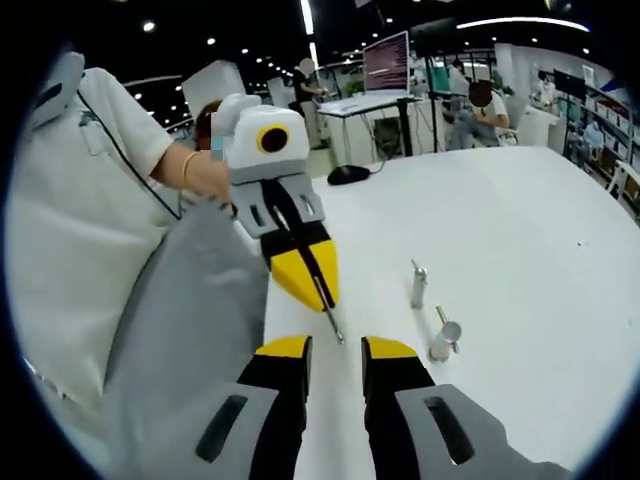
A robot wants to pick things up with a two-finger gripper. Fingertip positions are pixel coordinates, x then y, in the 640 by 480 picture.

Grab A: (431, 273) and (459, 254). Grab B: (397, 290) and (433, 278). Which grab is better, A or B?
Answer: B

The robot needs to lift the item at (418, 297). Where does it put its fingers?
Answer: [[398, 295], [431, 277]]

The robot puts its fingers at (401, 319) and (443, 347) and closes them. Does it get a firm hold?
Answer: No

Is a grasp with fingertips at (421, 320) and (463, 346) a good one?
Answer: Yes

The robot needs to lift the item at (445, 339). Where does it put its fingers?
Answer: [[420, 360], [467, 332]]

